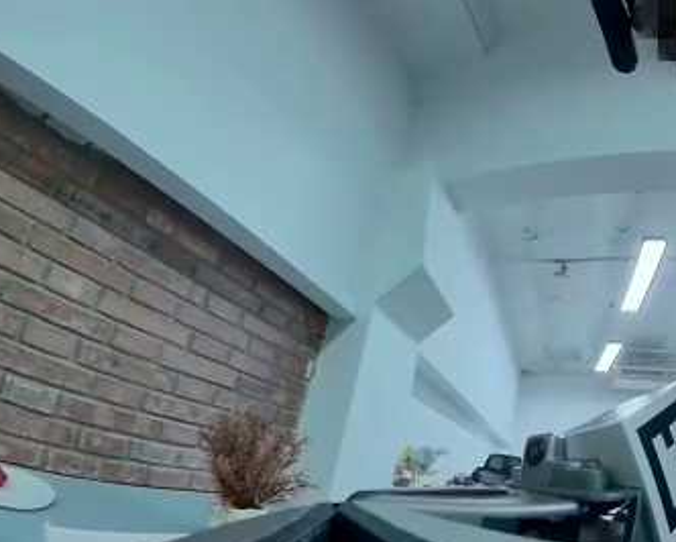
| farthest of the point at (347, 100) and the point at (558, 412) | the point at (558, 412) |
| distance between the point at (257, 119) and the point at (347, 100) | 0.5 m |
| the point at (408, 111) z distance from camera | 1.8 m |
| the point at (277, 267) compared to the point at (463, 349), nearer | the point at (277, 267) |
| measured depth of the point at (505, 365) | 3.4 m |
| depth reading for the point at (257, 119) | 0.8 m |
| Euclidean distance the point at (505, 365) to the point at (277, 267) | 3.6 m |
